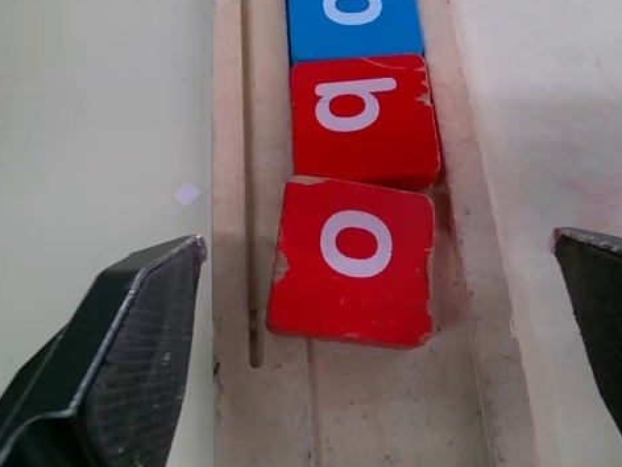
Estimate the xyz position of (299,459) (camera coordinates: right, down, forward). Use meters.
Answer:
(-0.002, 0.040, 0.093)

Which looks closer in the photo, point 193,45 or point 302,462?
point 302,462

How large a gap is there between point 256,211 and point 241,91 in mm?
30

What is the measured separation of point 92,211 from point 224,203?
0.100 ft

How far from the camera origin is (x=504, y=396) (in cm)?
9.2

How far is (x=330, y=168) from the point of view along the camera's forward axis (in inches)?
4.28

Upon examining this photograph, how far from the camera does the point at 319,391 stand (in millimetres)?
97

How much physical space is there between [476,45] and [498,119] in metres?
0.023

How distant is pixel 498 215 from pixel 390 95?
0.036 metres

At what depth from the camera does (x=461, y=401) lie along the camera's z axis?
94 millimetres

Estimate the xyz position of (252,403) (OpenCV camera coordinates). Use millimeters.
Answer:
(-11, 31, 97)

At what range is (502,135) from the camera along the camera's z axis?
120 millimetres

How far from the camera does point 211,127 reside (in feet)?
0.404

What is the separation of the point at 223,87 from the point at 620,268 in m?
0.090

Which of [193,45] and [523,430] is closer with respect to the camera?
[523,430]

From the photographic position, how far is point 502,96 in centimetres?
12.4

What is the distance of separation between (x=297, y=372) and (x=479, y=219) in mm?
47

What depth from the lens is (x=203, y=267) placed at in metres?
0.113

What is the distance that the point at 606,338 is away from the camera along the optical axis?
0.270 feet

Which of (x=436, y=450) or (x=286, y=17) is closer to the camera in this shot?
(x=436, y=450)

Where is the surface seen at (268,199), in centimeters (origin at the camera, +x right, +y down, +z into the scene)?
(-0.9, -0.7, 11.1)
